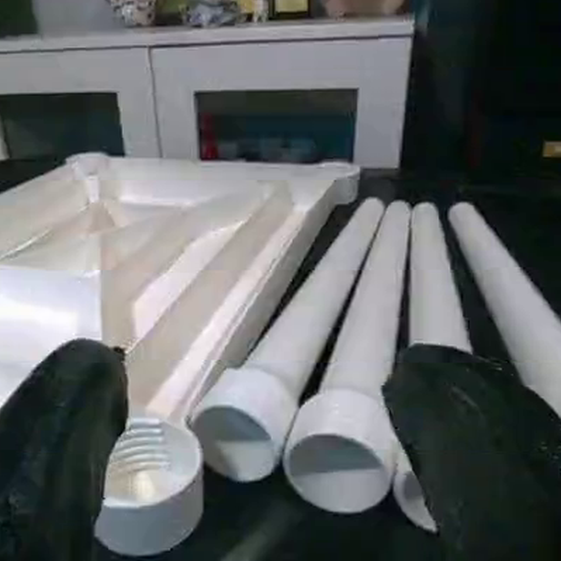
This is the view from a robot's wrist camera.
Prompt: A hand sweeping in sideways from the left side of the frame would come level with which one first, the tube at (556, 367) or the round corner socket at (241, 422)?
Response: The round corner socket

Prompt: If you kept only the pixel columns with index below width / 2, would the tube at (556, 367) still be visible?
Response: No

